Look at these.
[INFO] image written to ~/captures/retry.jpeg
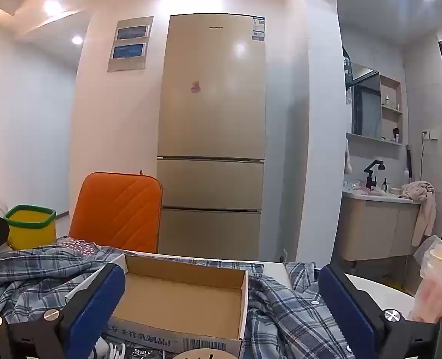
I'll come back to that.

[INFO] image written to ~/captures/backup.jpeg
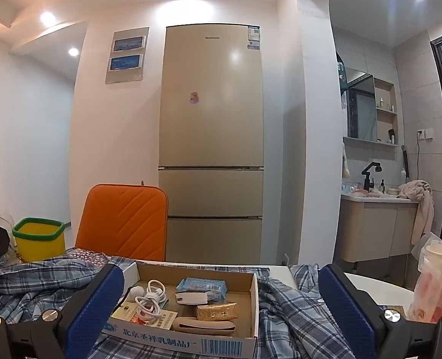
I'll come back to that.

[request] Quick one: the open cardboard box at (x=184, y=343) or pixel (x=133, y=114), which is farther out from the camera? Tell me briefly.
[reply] Pixel (x=133, y=114) is more distant.
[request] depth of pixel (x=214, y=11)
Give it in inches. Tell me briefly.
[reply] 61.8 inches, roughly.
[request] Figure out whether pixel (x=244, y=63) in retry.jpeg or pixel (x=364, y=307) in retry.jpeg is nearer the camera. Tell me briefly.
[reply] Pixel (x=364, y=307) in retry.jpeg sits closer.
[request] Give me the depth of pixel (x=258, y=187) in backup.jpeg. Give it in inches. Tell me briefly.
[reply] I'd say 44.7 inches.
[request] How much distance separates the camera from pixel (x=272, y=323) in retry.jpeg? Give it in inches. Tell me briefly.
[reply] Close to 10.4 inches.
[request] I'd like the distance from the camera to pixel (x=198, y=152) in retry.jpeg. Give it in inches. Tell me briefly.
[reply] 43.2 inches, roughly.
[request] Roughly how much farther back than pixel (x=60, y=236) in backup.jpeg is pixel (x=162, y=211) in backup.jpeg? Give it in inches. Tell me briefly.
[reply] 6.6 inches farther.
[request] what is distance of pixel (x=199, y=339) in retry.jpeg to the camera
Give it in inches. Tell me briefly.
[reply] 8.1 inches from the camera.
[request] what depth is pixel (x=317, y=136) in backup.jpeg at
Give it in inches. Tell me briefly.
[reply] It's about 47.5 inches away.
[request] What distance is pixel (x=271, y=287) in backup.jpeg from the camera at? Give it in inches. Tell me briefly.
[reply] It's roughly 14.3 inches from the lens.
